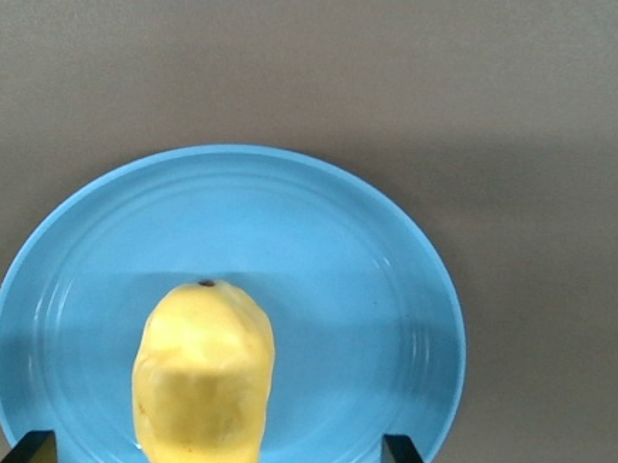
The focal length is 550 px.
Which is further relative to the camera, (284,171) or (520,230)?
(520,230)

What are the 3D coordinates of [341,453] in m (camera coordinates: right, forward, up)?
(0.015, 0.259, -0.105)

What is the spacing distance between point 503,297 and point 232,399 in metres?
0.134

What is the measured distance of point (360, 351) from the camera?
0.248 metres

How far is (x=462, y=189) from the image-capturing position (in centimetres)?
23.9

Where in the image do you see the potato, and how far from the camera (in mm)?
(203,391), 187 mm

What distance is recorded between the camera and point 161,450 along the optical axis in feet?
0.628

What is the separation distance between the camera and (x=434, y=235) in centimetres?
24.3

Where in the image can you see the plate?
(371,271)

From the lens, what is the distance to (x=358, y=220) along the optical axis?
22.6 centimetres

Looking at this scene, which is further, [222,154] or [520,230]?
[520,230]

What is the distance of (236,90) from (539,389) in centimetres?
19.8

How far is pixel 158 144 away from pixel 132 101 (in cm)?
1.9

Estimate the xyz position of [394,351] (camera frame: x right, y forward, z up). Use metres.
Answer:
(0.037, 0.247, -0.053)

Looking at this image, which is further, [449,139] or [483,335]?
[483,335]

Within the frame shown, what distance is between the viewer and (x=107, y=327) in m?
0.232

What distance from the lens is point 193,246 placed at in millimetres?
227

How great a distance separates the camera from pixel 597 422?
0.909 ft

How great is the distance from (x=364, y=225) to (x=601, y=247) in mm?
109
